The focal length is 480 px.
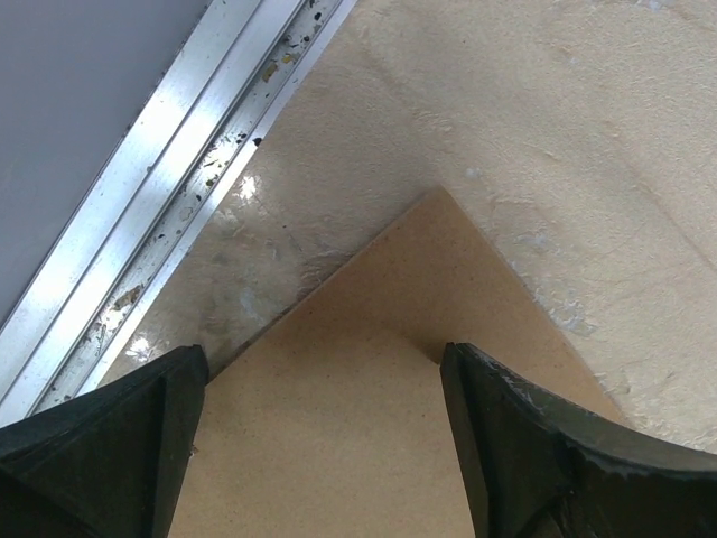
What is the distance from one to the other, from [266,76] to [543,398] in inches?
4.25

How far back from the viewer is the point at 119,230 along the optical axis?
0.14m

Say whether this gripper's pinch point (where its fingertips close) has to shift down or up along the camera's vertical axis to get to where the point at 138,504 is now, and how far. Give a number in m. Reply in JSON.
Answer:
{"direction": "down", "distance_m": 0.023}

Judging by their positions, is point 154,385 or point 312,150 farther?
point 312,150

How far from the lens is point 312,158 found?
139mm

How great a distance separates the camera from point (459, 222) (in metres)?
0.15

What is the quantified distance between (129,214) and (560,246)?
0.13 meters

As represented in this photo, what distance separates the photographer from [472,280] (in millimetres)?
154

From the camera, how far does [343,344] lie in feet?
0.50

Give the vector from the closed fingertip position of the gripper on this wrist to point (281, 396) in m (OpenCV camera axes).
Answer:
(-0.015, 0.015, 0.007)

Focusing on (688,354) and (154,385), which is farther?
(688,354)

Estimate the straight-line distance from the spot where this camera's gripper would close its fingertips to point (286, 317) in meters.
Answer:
0.02

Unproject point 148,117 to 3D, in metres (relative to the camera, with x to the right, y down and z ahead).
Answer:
(-0.058, -0.042, 0.132)

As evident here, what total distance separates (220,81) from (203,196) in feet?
0.11

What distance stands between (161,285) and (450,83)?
0.339 ft

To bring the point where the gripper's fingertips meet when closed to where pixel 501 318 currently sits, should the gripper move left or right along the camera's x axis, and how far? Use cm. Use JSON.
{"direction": "right", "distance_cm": 5.7}

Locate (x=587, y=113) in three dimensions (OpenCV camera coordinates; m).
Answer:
(0.069, -0.047, 0.146)

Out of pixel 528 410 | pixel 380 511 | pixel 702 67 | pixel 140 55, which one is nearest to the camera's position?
pixel 528 410

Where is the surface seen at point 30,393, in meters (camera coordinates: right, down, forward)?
(-0.102, 0.039, 0.147)

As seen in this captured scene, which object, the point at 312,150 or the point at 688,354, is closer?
the point at 312,150

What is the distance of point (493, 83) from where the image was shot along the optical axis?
0.14 metres

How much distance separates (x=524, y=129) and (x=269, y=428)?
0.406ft

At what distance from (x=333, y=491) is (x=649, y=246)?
0.14m

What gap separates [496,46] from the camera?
13.9 cm

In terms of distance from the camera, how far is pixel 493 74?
14.0cm

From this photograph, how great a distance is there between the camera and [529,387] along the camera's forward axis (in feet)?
0.35

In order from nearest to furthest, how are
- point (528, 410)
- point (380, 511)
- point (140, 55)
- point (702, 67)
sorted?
1. point (528, 410)
2. point (140, 55)
3. point (702, 67)
4. point (380, 511)
